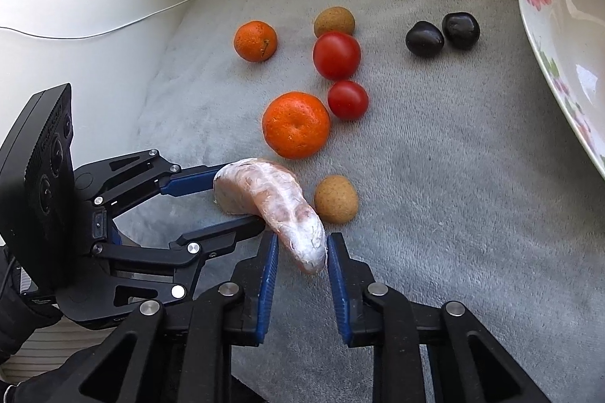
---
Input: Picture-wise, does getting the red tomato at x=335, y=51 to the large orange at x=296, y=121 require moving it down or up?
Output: down
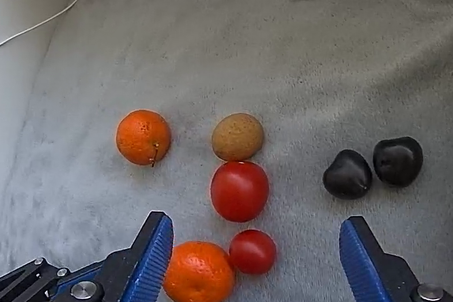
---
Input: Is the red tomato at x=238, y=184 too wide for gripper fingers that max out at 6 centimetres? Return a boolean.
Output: False
